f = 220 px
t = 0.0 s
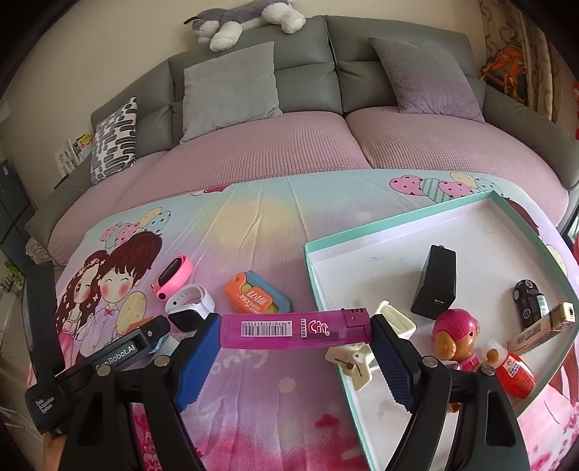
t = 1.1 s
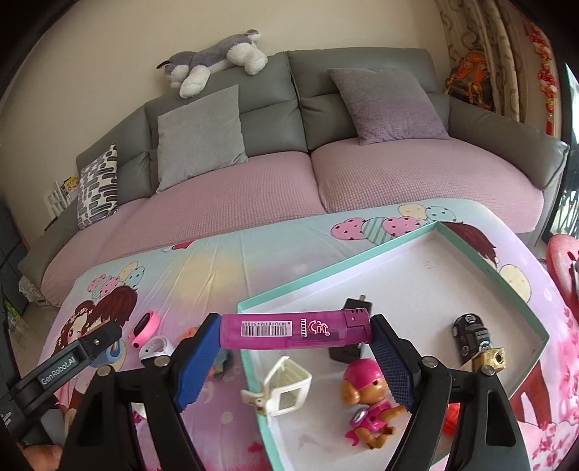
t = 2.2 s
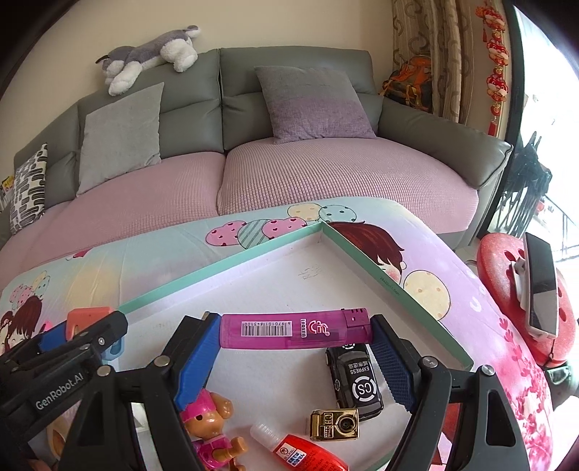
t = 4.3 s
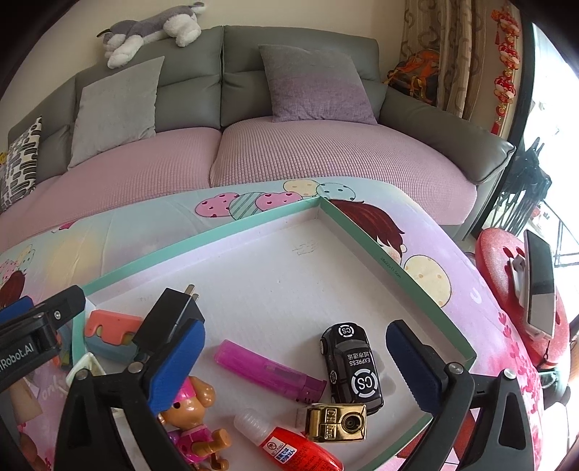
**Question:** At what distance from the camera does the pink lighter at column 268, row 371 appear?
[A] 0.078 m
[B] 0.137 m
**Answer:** B

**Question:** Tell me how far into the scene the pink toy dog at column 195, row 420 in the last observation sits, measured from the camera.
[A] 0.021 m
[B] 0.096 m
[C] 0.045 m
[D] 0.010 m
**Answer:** B

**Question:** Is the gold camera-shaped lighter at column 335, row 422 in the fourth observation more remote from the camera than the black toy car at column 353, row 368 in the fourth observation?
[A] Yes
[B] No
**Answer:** B

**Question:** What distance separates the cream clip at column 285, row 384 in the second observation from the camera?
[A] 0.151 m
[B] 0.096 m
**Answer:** A

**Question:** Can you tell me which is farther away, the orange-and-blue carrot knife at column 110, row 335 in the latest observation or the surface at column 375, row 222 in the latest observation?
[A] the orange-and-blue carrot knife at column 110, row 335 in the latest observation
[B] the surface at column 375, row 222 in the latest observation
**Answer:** B

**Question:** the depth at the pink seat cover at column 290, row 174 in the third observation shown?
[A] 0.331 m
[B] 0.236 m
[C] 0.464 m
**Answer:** C

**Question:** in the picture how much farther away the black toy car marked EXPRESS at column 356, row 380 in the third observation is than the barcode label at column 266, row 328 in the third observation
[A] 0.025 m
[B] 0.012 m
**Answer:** A

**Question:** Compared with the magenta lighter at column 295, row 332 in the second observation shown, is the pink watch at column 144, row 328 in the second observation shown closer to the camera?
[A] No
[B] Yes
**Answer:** A

